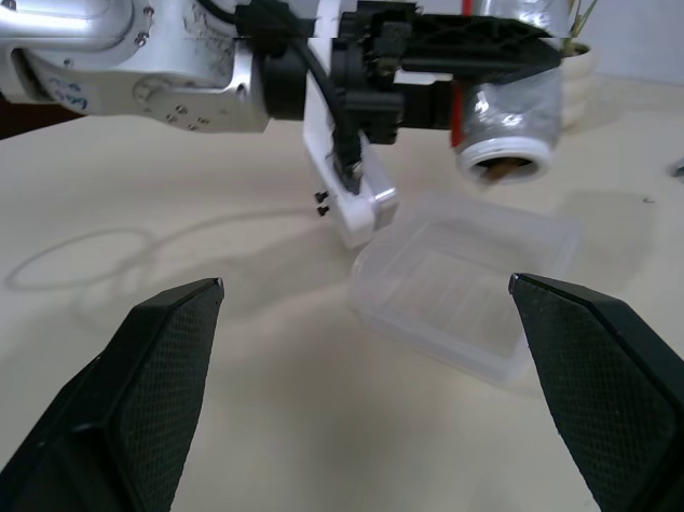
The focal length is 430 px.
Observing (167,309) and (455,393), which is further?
(455,393)

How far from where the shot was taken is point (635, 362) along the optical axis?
6.3cm

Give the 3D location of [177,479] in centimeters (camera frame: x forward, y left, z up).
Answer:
(7.4, 2.9, -3.9)

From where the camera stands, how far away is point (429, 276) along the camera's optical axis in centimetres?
28.5

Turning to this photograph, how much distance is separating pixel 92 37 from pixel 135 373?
168 millimetres

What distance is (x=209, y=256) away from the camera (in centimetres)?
32.5

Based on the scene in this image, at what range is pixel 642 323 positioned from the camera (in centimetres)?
7.0

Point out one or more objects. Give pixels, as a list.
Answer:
- clear plastic box (461,288)

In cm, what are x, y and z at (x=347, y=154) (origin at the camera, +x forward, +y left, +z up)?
(16.2, -0.2, 3.9)

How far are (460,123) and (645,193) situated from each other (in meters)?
0.256

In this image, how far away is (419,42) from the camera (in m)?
0.167

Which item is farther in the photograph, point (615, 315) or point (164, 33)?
point (164, 33)

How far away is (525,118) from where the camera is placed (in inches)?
6.68

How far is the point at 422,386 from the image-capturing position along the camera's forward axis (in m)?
0.217

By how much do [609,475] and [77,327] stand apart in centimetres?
30.0

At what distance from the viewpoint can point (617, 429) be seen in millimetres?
66

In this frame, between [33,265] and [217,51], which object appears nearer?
[217,51]

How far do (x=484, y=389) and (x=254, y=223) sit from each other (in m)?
0.225
